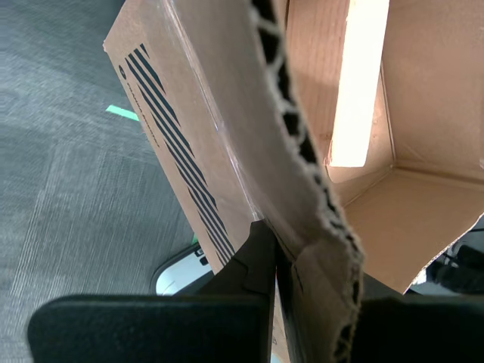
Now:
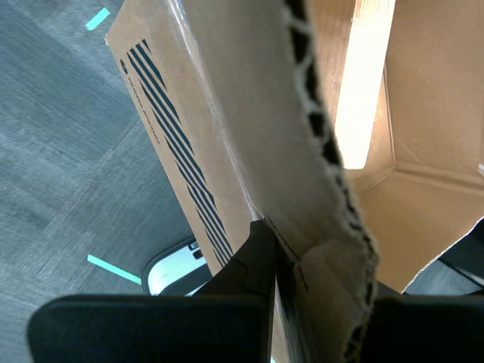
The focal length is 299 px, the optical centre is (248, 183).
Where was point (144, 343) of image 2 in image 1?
on the gripper
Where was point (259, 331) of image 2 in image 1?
on the gripper
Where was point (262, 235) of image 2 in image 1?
on the gripper
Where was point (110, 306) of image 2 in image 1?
on the gripper
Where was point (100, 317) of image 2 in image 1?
on the gripper
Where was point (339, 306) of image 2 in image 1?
on the gripper
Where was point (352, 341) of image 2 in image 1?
on the gripper
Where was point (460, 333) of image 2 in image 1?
on the gripper
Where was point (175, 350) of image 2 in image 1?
on the gripper
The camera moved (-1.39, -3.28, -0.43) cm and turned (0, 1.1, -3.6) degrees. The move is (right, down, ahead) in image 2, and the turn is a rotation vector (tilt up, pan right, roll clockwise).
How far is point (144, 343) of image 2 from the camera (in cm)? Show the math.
In image 1: it moves with the camera, so can't triangulate
Depth by eye ≈ 3.5 cm
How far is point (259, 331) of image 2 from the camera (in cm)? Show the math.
In image 1: it moves with the camera, so can't triangulate
Depth by eye ≈ 3.5 cm
